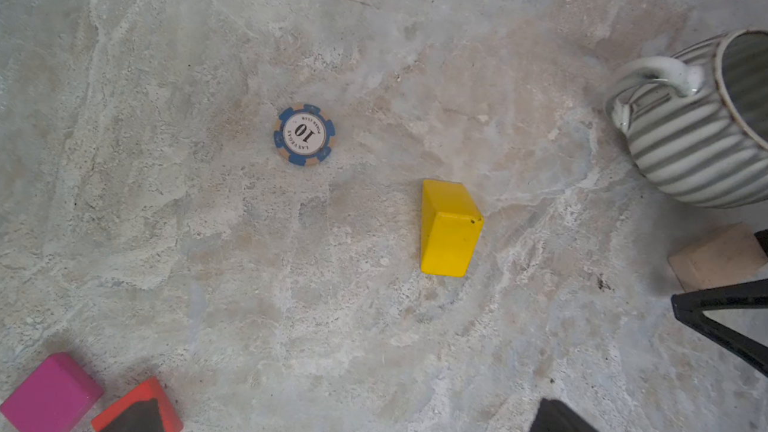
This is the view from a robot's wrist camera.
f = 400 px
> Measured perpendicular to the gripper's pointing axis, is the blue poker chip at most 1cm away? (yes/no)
no
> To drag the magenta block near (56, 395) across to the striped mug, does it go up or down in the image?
up
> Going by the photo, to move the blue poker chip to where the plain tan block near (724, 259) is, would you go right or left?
right
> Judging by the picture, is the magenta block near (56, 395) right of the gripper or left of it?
left
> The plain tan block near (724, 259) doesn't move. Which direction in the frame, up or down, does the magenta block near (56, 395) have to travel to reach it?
up
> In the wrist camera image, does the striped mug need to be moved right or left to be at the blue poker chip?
left
